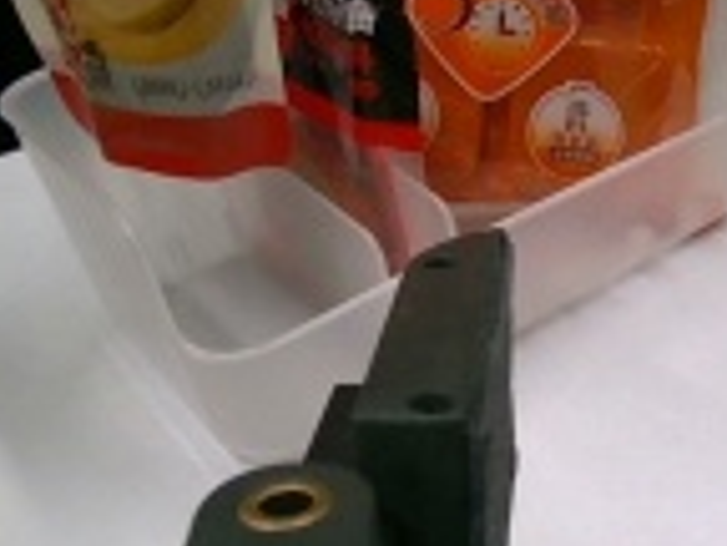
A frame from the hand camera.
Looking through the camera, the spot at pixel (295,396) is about 32.5 cm away.
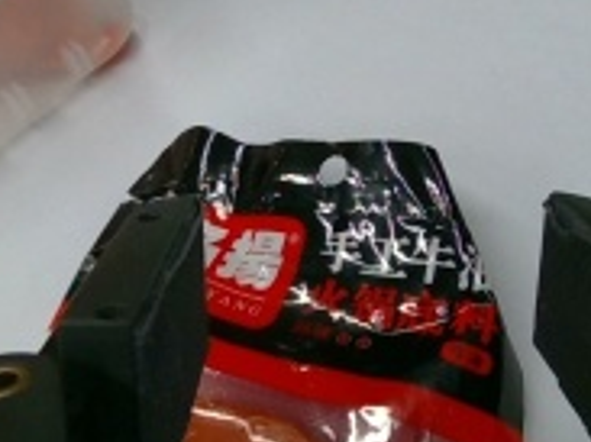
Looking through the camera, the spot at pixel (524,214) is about 18.6 cm away.
